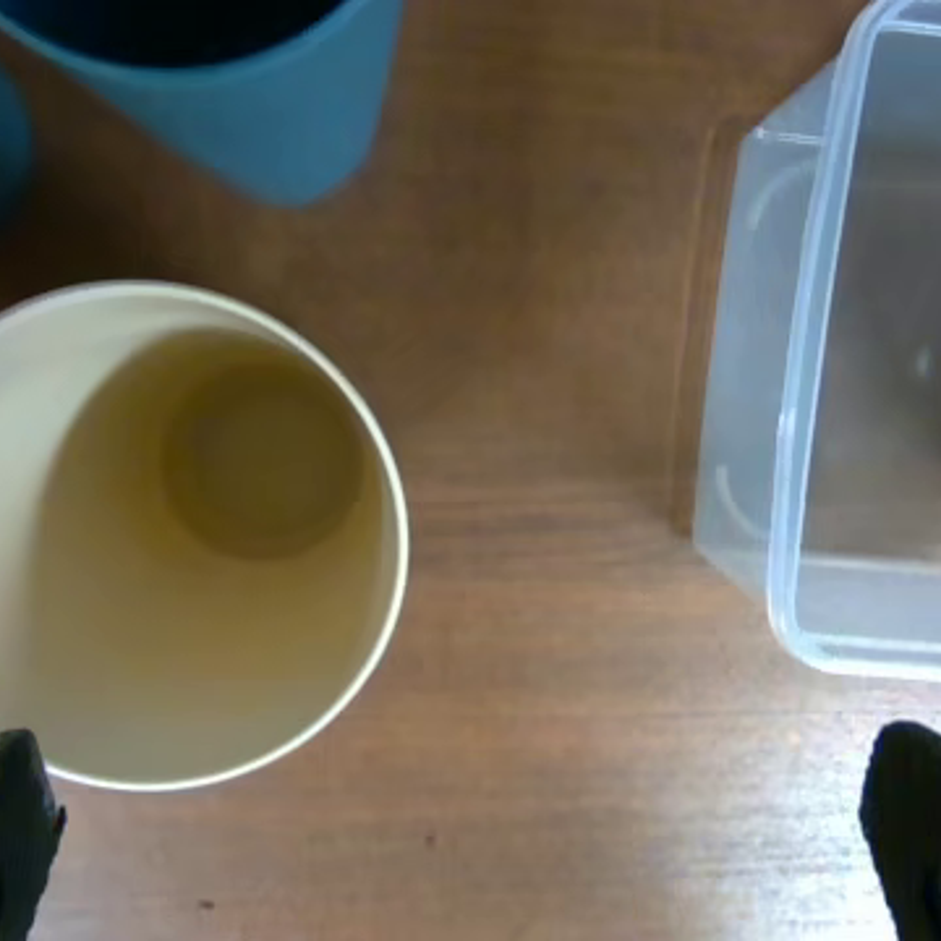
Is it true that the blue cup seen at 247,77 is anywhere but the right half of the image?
yes

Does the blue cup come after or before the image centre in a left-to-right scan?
before

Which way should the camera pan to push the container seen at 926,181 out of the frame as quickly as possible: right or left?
left

